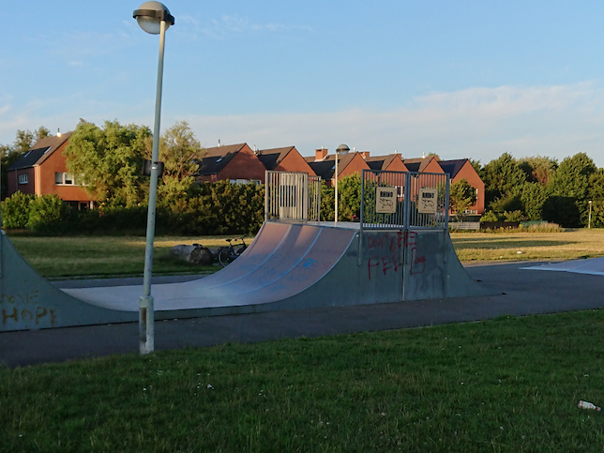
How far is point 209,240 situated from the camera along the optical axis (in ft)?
118

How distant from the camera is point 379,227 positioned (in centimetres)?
1383

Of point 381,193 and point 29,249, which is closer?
point 381,193

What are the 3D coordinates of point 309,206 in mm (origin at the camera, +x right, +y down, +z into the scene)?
(196, -487, 17563)

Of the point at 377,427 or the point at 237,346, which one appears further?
the point at 237,346

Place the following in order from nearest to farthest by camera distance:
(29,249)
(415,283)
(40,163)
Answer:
(415,283), (29,249), (40,163)

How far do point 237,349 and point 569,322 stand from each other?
5.31 meters

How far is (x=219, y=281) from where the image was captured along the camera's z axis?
15028mm

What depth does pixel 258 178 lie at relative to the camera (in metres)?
67.0

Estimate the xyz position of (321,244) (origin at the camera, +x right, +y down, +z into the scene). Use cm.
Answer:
(41, 37, 1425)

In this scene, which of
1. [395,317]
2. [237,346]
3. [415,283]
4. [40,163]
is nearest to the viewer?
[237,346]

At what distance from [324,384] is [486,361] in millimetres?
2090

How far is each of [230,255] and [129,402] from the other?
14981 millimetres

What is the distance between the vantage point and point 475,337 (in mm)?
9113

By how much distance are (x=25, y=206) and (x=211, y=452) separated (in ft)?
135

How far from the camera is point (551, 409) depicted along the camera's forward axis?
557cm

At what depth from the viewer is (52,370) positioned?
7.09 m

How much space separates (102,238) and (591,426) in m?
34.7

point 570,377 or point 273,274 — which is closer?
point 570,377

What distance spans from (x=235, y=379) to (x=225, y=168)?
5947 cm

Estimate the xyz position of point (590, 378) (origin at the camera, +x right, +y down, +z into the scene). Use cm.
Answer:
(286, 151, 666)

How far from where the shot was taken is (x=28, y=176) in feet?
197

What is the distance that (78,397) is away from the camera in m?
6.07
